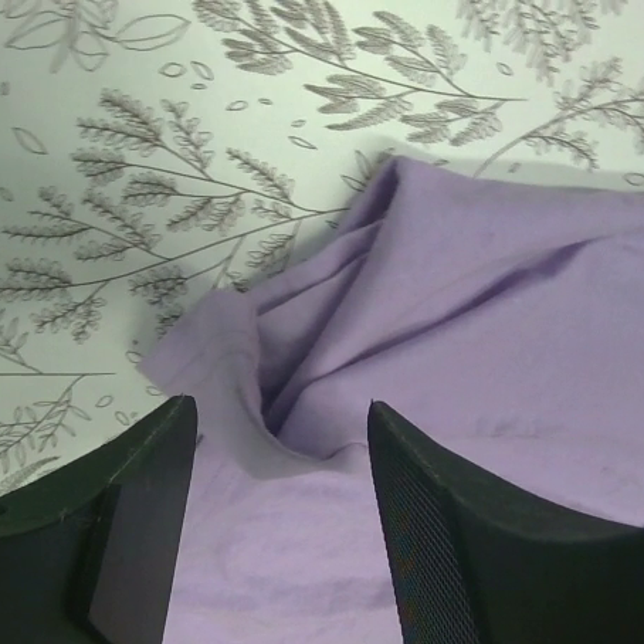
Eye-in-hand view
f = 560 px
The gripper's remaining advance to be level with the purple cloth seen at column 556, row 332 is 2.8in.
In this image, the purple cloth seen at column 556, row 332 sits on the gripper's right.
